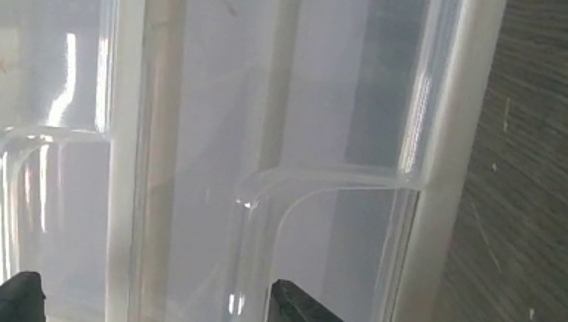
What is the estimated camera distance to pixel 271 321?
13.7cm

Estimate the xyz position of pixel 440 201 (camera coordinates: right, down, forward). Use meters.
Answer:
(0.030, 0.008, 0.133)

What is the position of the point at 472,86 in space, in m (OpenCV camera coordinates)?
(0.034, -0.013, 0.127)

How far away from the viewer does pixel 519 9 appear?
22.8cm

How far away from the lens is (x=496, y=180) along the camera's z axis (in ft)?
0.75

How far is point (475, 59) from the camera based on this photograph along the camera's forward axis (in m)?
0.13

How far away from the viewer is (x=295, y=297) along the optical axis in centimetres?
12.8

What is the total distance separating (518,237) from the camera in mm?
208

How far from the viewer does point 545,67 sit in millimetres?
206

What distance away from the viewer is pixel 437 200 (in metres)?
0.13

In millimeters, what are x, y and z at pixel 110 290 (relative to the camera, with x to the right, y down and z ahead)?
(-43, 32, 154)

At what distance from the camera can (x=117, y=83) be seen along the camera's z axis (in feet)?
0.46
